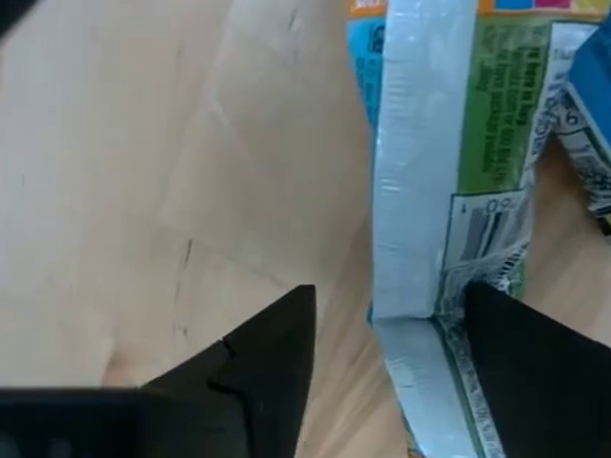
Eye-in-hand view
[INFO] closer one (the spot at column 245, row 114, the spot at column 572, row 137): the spot at column 572, row 137
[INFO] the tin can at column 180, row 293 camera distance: no tin can visible
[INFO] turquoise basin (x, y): not visible
[INFO] measured depth of the granola bar at column 428, row 181: 76 millimetres
